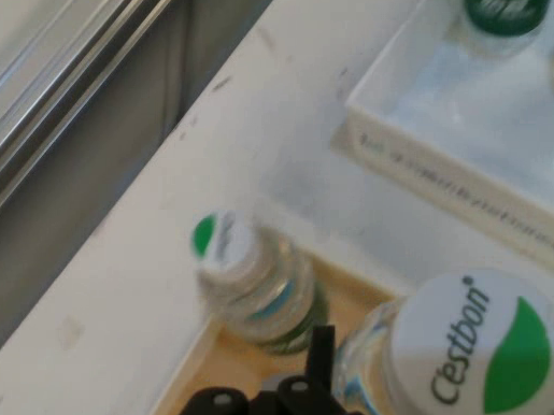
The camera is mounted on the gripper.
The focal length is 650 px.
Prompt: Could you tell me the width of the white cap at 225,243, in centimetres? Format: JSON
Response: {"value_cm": 2.8}

